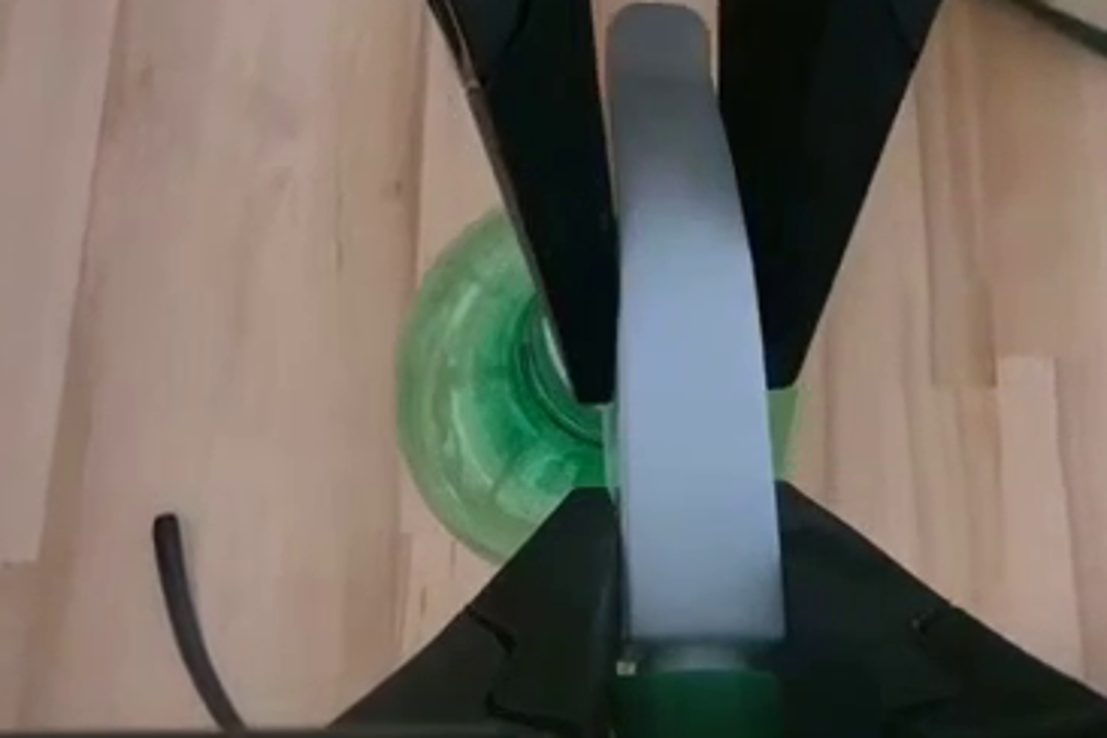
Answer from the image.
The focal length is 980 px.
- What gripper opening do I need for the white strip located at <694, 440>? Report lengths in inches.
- 0.5 in wide.
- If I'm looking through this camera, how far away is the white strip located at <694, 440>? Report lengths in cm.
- Approximately 8.8 cm.
